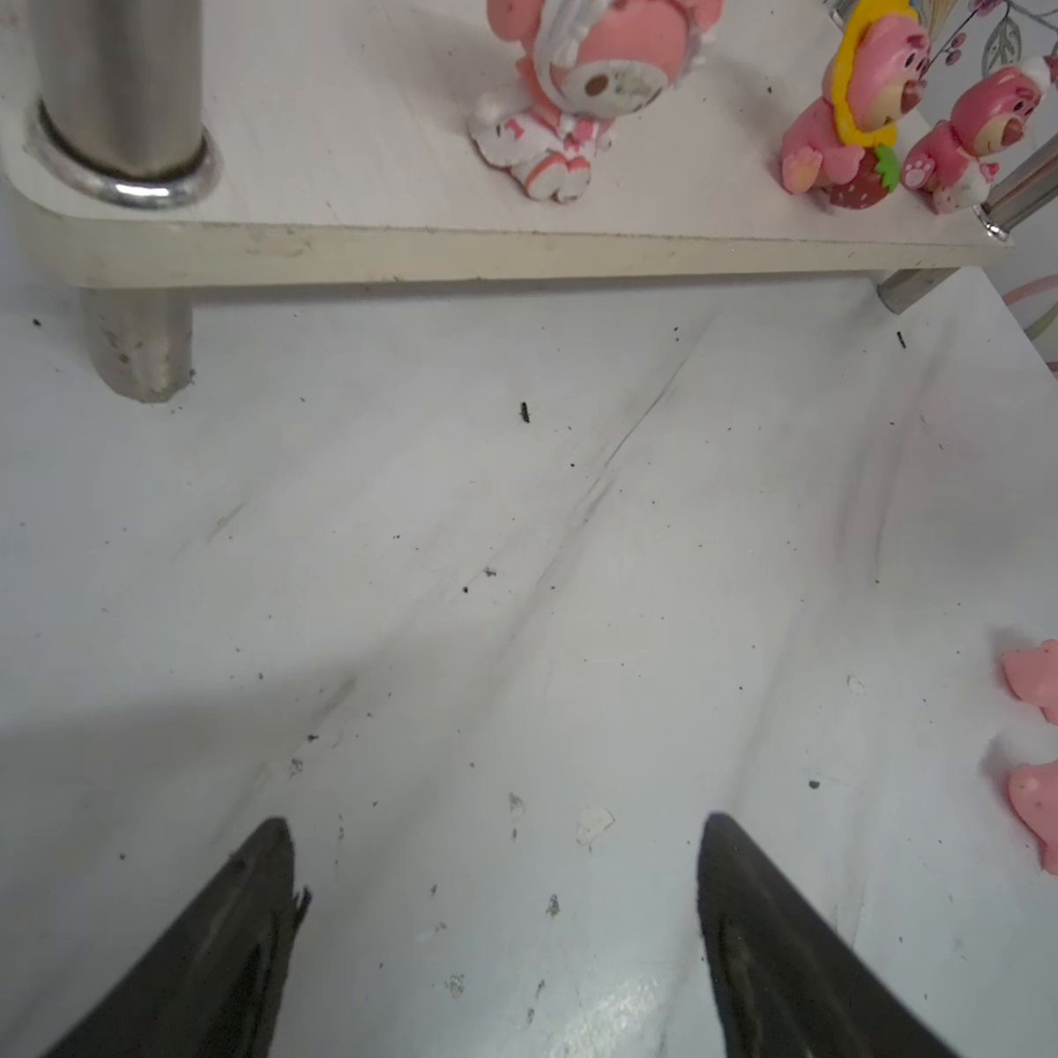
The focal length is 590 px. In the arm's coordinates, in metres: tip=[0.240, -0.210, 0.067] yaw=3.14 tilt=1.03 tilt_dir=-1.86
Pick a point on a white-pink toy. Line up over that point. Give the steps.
White-pink toy: pixel (610, 53)
Going straight down, the gripper lands at: (385, 859)
Error right in the picture: about 0.007 m
Error up in the picture: about 0.142 m
Picture right, in the arm's axes = (cos(yaw), sin(yaw)) = (cos(3.14), sin(3.14)) = (-1.000, 0.002)
Picture up, in the arm's axes = (-sin(yaw), cos(yaw)) = (-0.002, -1.000)
Move = error right * picture right + error up * picture up = 0.007 * (-1.000, 0.002) + 0.142 * (-0.002, -1.000) = (-0.007, -0.142) m
Goal = tip + move = (0.240, -0.210) + (-0.007, -0.142) = (0.233, -0.352) m
Distance to move = sqrt((-0.007)^2 + (-0.142)^2) = 0.142 m
Already lined up (within 0.02 m)? 0.142 >= 0.02, so no
